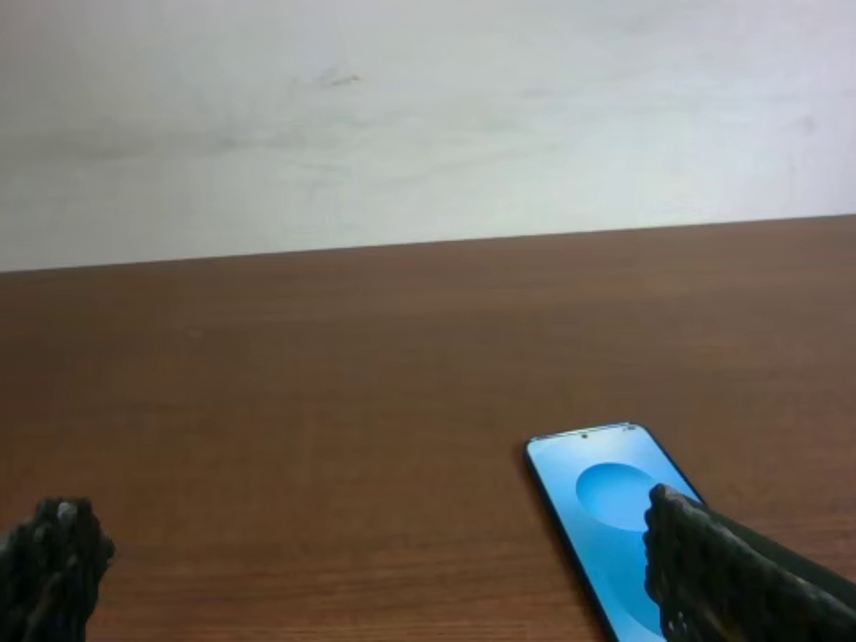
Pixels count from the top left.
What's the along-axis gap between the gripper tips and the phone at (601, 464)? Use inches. 7.3 inches.
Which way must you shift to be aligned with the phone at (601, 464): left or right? Right.
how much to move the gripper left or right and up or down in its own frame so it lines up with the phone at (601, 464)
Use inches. Right by 4.9 inches / down by 5.6 inches.
